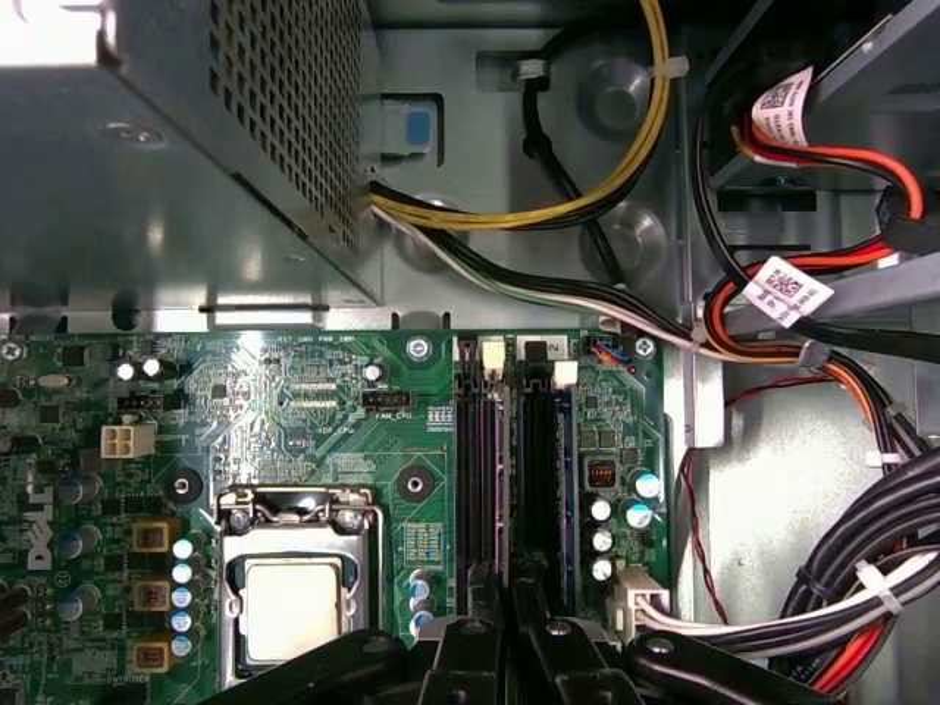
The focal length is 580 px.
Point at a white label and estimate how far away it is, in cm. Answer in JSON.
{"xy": [785, 293], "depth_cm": 11.7}
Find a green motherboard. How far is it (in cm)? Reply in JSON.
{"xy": [157, 451], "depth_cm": 18.6}
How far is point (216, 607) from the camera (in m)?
0.182
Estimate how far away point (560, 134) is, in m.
0.201
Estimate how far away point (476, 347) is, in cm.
18.2
